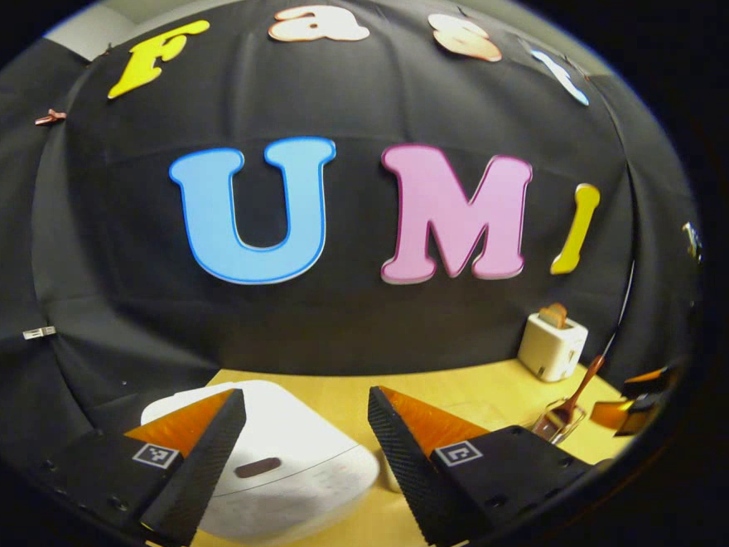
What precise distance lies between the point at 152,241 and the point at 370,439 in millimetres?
670

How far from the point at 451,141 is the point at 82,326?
1.003 m

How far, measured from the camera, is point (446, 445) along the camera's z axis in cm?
7.9

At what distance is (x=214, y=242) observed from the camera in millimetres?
462

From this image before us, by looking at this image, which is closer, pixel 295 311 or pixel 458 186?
pixel 458 186

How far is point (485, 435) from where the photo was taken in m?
0.076

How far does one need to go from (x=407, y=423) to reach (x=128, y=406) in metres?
0.862

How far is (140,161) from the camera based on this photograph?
0.370 meters

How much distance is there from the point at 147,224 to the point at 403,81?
0.643 meters

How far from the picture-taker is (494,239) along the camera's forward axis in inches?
20.61

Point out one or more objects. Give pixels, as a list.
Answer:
- dark oval button [258,467]

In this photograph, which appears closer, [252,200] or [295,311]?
[252,200]

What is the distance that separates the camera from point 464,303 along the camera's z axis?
1.930 ft

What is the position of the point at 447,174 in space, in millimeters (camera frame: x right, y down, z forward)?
(168, -210, 462)

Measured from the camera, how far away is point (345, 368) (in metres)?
0.635

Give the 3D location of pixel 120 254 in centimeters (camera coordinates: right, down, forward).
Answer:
(-57.1, -5.6, 43.2)

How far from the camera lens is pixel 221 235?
0.459 meters
